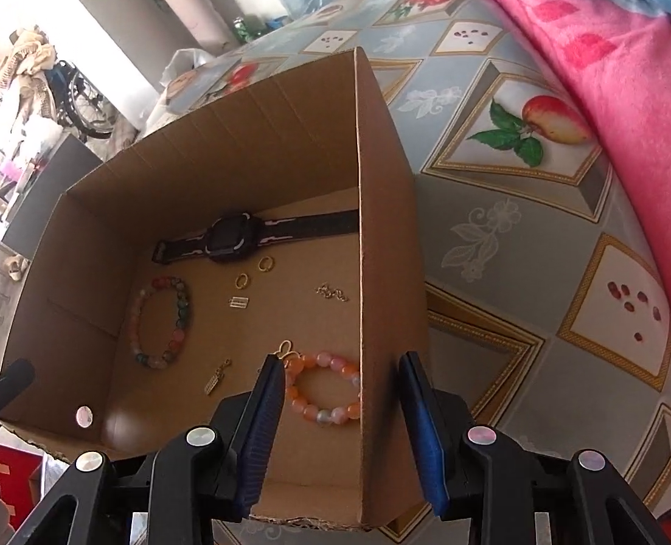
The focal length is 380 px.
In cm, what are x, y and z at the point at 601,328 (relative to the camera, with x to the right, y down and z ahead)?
(12.5, 2.6, 14.2)

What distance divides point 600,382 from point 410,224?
4.97 inches

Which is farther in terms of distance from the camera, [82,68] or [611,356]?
[82,68]

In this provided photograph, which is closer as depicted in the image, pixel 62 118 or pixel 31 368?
pixel 31 368

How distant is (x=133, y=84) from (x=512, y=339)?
1863mm

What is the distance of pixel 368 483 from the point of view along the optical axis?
86mm

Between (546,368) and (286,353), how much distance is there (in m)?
0.152

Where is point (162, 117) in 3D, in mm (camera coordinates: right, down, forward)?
(-272, -244, 507)

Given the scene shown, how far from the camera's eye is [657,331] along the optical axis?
0.418 feet

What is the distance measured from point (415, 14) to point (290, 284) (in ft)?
1.139

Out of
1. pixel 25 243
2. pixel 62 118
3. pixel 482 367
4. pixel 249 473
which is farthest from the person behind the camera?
pixel 62 118

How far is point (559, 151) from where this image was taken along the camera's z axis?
0.623 feet

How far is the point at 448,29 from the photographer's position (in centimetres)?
30.2

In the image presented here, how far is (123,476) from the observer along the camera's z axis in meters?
0.067

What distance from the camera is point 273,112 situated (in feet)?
0.727

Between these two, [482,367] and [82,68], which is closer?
[482,367]

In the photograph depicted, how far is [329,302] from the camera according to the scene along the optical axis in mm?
234

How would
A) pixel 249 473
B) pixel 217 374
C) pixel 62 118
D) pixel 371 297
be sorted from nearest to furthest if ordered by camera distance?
pixel 249 473 < pixel 371 297 < pixel 217 374 < pixel 62 118

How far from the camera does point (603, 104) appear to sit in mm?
192

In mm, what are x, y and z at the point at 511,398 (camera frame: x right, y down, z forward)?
(83, 59, 155)

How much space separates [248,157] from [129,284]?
0.176m

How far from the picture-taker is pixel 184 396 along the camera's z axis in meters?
0.245

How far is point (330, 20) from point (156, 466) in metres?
0.556
